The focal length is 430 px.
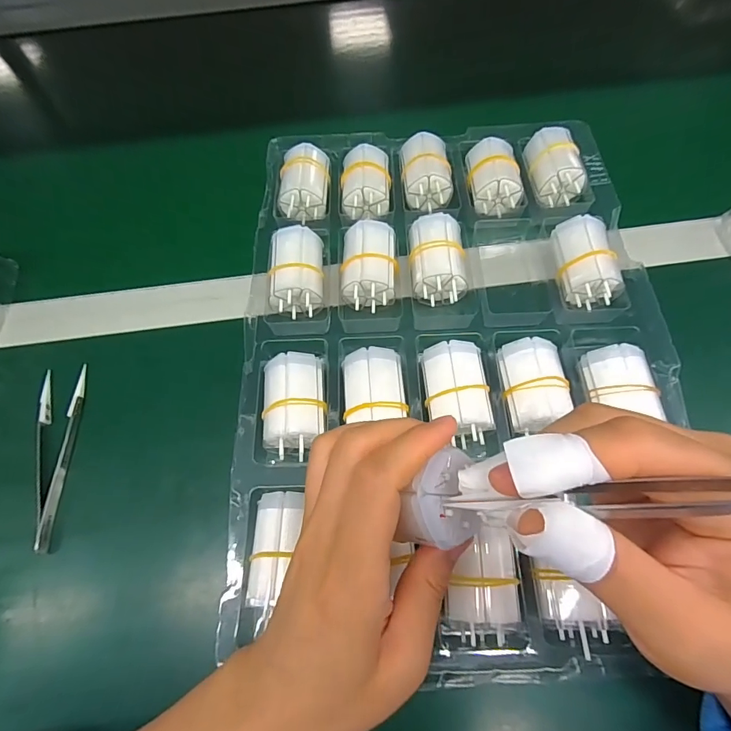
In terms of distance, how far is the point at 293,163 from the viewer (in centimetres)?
35.7

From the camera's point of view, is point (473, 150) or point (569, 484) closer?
point (569, 484)

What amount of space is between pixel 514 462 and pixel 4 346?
1.248ft

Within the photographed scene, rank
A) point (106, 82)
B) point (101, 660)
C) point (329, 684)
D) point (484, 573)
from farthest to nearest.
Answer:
1. point (106, 82)
2. point (101, 660)
3. point (484, 573)
4. point (329, 684)

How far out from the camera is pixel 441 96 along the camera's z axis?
4.695 feet

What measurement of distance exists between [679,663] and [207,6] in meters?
1.52

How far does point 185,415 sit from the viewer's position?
0.56 meters

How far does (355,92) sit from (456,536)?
1.65 metres

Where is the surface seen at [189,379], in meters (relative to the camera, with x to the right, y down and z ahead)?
(-0.230, 0.018, 0.559)

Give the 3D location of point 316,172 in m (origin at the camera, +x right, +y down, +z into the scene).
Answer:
(-0.041, -0.161, 0.357)

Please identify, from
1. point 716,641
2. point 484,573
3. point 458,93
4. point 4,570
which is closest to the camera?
point 716,641

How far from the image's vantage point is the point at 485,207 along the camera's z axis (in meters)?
0.35

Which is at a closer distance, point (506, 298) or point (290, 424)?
point (290, 424)

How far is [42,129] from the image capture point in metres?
1.07

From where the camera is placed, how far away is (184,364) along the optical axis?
54.5cm

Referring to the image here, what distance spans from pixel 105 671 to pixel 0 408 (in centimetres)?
31.5

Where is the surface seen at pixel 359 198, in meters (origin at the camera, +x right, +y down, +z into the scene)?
(-0.005, -0.134, 0.342)

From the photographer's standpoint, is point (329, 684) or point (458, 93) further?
point (458, 93)

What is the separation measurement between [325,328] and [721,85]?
1717 millimetres

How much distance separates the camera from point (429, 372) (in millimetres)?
277

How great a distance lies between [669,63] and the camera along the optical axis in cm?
128.7

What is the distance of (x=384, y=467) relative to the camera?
155 mm

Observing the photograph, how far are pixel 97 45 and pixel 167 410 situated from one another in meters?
1.06
